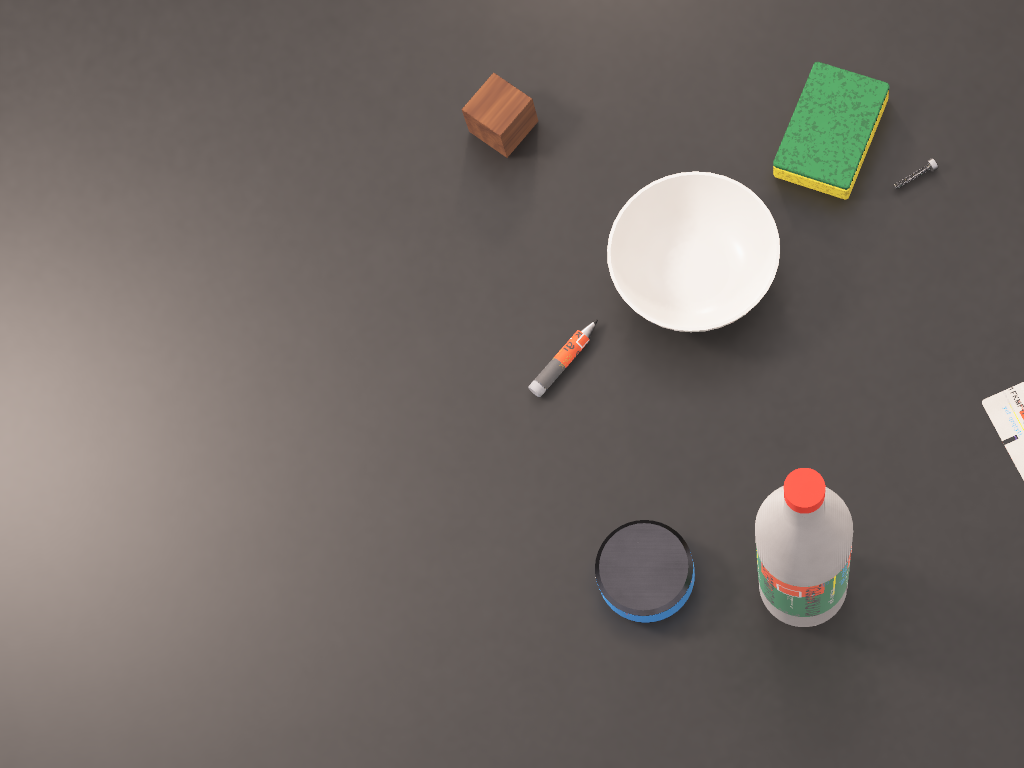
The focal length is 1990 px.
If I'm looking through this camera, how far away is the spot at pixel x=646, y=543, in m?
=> About 1.72 m
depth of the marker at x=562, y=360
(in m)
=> About 1.80 m
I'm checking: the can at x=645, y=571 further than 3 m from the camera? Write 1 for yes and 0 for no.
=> 0
